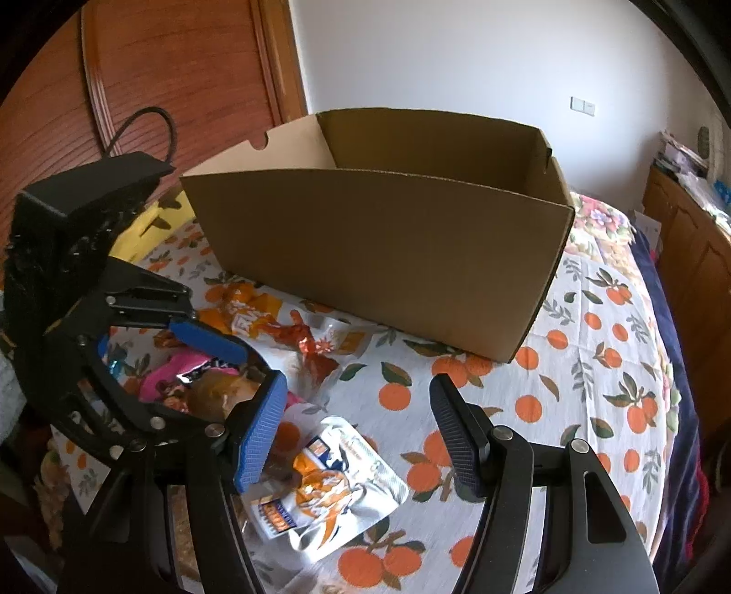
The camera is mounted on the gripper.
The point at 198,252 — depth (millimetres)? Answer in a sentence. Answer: From the lens, the point at 198,252 is about 339 millimetres away.
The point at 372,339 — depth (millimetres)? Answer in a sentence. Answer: From the lens, the point at 372,339 is about 210 millimetres away.
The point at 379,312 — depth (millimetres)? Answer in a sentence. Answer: From the lens, the point at 379,312 is about 208 millimetres away.
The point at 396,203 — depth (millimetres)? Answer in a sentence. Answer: From the lens, the point at 396,203 is about 134 millimetres away.
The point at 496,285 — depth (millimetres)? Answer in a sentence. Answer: From the lens, the point at 496,285 is about 139 millimetres away.
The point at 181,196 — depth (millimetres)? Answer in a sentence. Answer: From the lens, the point at 181,196 is about 572 millimetres away.
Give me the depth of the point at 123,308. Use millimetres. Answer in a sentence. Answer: The camera sees the point at 123,308 at a depth of 122 millimetres.
